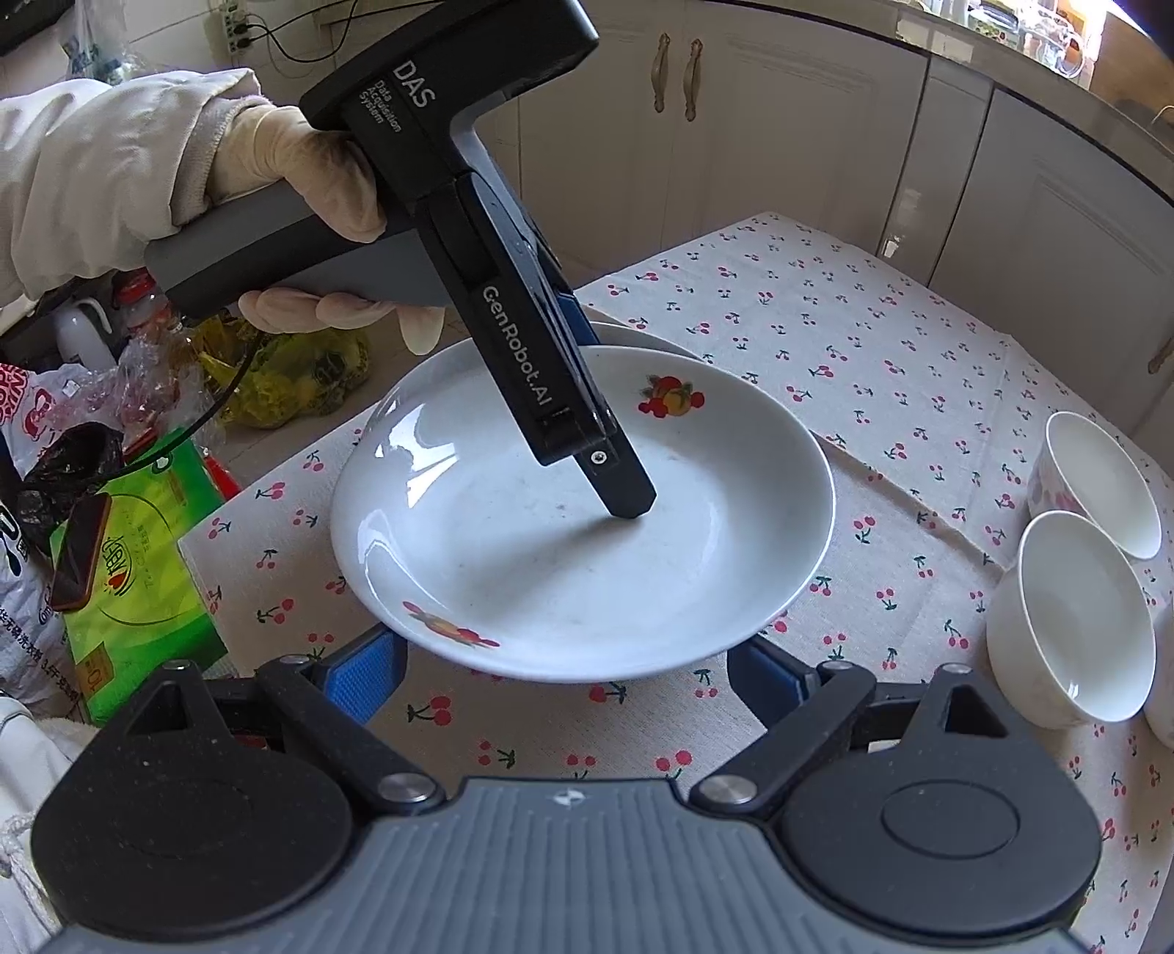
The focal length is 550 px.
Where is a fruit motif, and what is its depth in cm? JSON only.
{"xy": [670, 395], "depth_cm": 19.2}
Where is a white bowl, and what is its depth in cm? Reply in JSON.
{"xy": [495, 558], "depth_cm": 15.4}
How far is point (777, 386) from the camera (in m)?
0.31
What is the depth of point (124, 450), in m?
0.77
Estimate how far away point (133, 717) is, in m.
0.06
